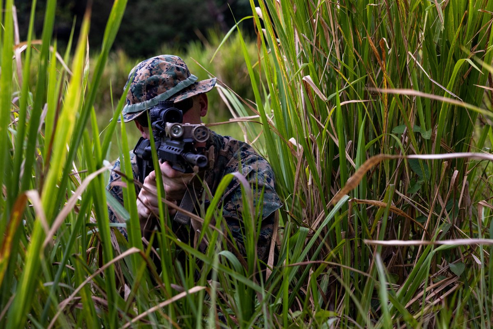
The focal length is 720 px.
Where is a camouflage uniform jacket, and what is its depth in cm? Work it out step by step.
Location: (232, 195)
Edge pixels: (114, 166), (278, 198)
Size in the image = sqrt((278 - 114)^2 + (198 - 166)^2) = 167 px
Actual size: about 52.2 cm
Depth = focal length * actual size / size in the image = 720 * 52.2 / 167 = 225.1 cm
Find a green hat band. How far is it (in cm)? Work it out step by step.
Location: (160, 96)
Edge pixels: (123, 112), (197, 78)
Size in the image = sqrt((197 - 123)^2 + (112 - 78)^2) = 81 px
Actual size: about 25.6 cm
Depth = focal length * actual size / size in the image = 720 * 25.6 / 81 = 227.6 cm
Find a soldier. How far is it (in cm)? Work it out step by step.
Location: (217, 149)
Edge pixels: (136, 66), (264, 260)
Size in the image = sqrt((264 - 136)^2 + (260 - 66)^2) = 232 px
Actual size: about 72.9 cm
Depth = focal length * actual size / size in the image = 720 * 72.9 / 232 = 226.2 cm
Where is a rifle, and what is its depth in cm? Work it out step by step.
Location: (171, 141)
Edge pixels: (137, 163), (200, 124)
Size in the image = sqrt((200 - 137)^2 + (163 - 124)^2) = 74 px
Actual size: about 20.0 cm
Depth = focal length * actual size / size in the image = 720 * 20.0 / 74 = 194.6 cm
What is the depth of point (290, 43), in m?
2.114
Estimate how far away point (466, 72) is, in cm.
198.3
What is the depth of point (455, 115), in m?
1.995
